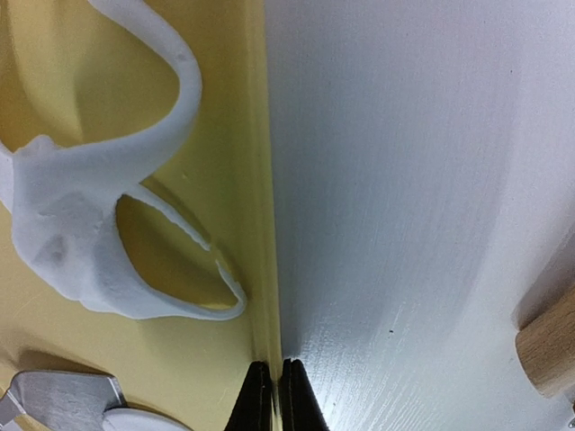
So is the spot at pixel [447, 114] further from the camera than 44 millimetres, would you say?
Yep.
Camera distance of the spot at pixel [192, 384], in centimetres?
The camera is 10.2 centimetres from the spot at pixel [192, 384].
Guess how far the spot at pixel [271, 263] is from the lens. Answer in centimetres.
Around 7.9 centimetres.
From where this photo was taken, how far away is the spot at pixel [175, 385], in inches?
The depth is 4.1 inches.
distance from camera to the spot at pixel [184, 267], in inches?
The spot at pixel [184, 267] sits about 3.2 inches away.
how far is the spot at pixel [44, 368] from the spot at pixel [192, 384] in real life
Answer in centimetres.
Straight line: 9.0 centimetres.
